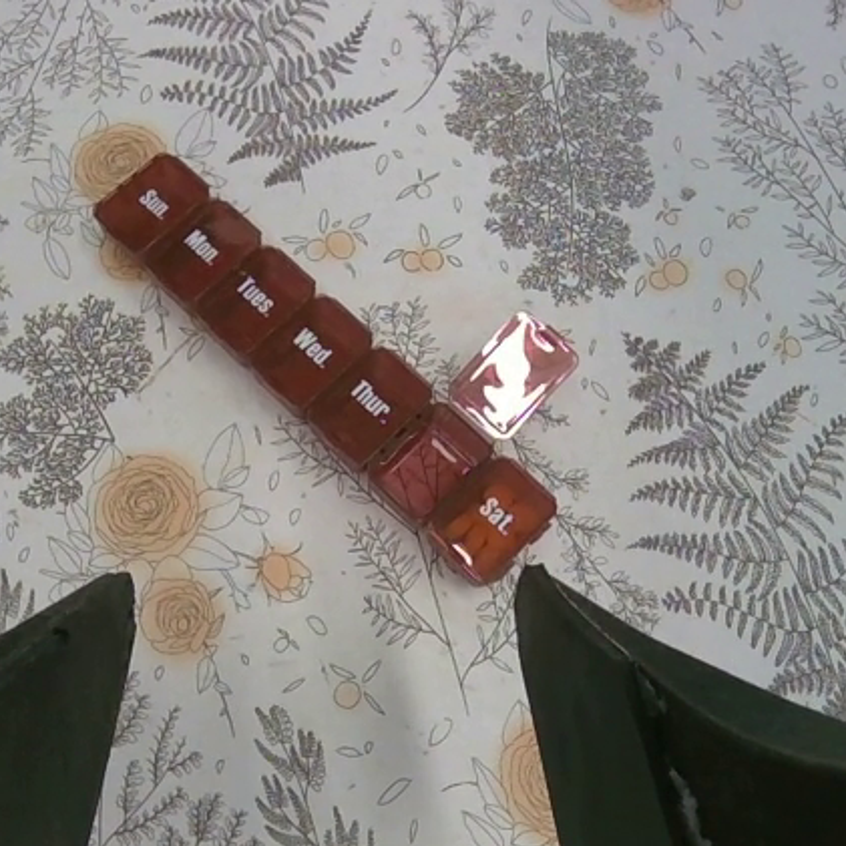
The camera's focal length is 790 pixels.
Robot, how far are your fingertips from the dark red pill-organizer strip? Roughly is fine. ~129 millimetres
